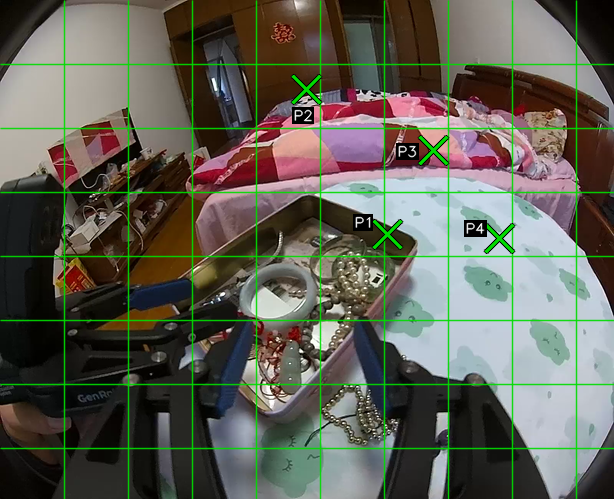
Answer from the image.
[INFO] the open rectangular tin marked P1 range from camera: 0.23 m
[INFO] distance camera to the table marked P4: 0.23 m
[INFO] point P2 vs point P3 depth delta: 1.76 m
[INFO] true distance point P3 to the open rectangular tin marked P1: 0.72 m
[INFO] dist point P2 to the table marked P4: 3.12 m
